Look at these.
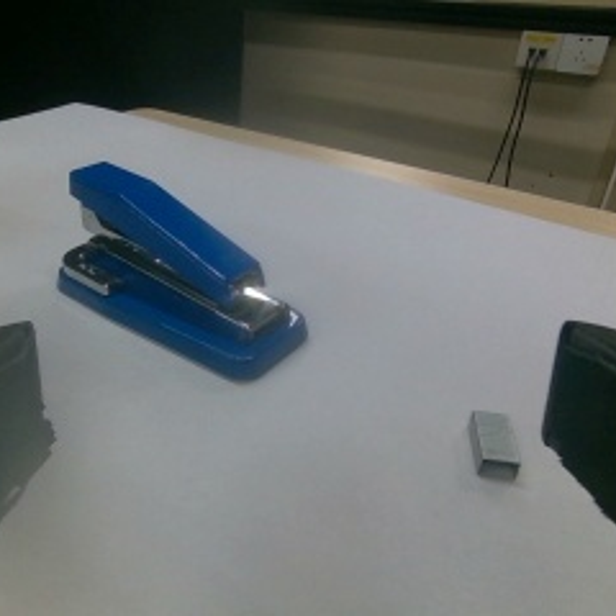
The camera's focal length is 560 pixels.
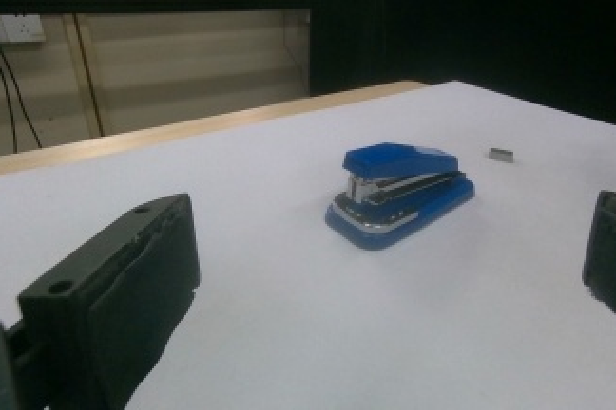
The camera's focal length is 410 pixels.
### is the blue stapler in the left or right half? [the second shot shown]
right

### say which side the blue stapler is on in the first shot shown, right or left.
left

